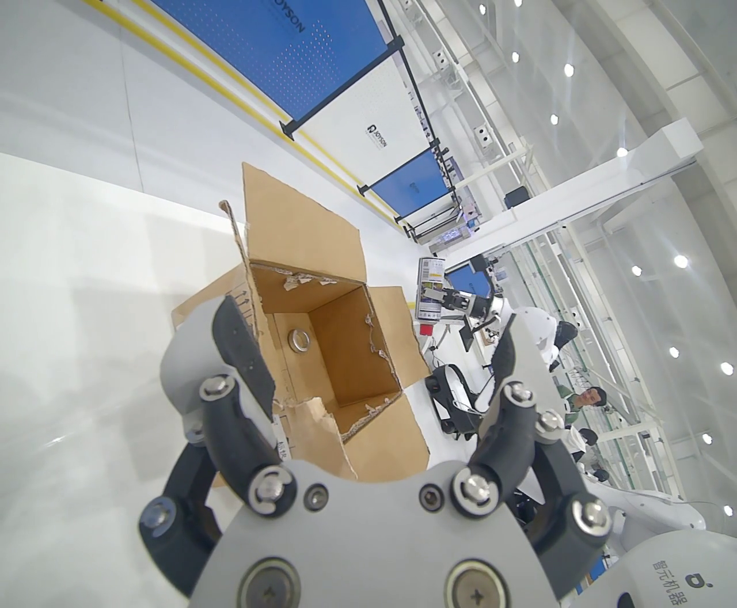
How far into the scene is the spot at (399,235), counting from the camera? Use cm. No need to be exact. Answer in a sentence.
The spot at (399,235) is at a depth of 486 cm.

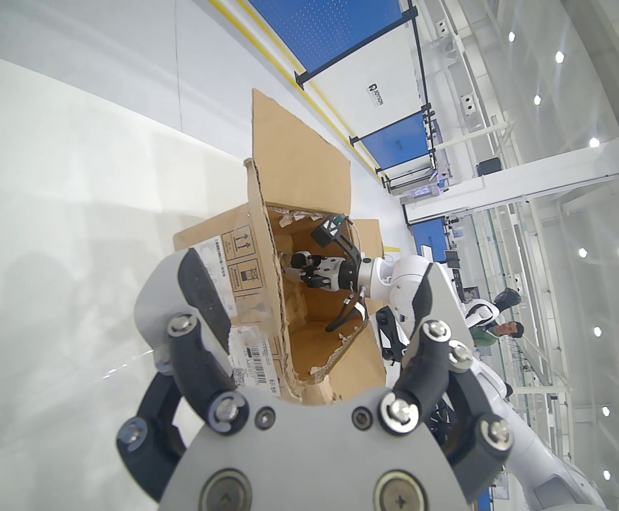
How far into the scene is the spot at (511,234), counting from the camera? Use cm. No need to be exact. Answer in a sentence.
The spot at (511,234) is at a depth of 532 cm.

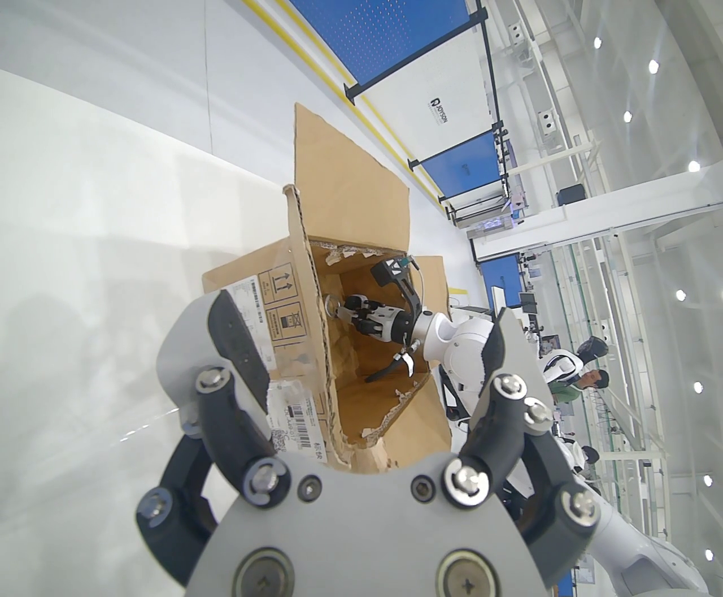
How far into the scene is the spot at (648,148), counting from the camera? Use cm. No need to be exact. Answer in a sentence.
The spot at (648,148) is at a depth of 414 cm.

